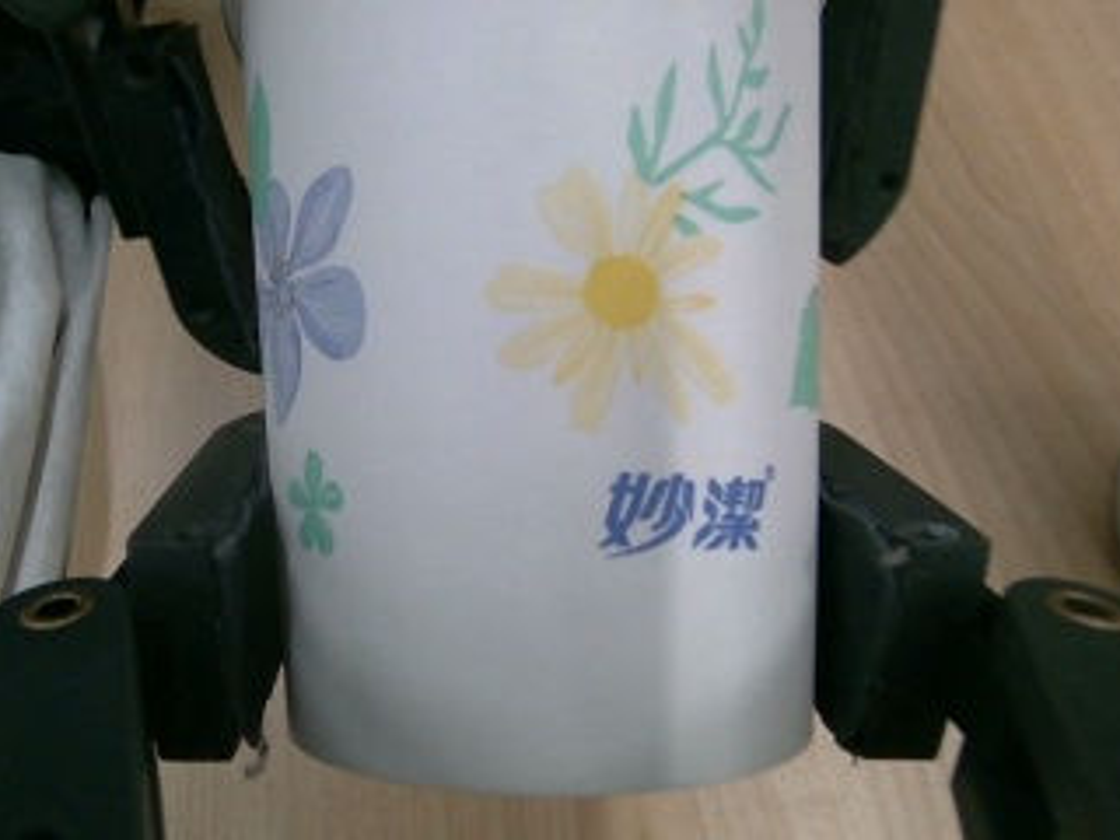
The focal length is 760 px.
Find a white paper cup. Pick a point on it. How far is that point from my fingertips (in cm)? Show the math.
Where the fingertips would meet: at (515, 477), depth ≈ 11.2 cm
White paper cup: at (537, 159), depth ≈ 6.2 cm
Forward = object depth - fingertip depth = 6.2 - 11.2 = -5.0 cm
Right of the fingertips ≈ -0.2 cm
Down from the fingertips ≈ -3.0 cm
Straight-line distance = √(forward² + right² + down²) = √((-5.0)² + (-0.2)² + (-3.0)²) = 5.8 cm
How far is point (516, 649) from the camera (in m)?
0.064
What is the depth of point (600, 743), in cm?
6.4
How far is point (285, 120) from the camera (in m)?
0.069
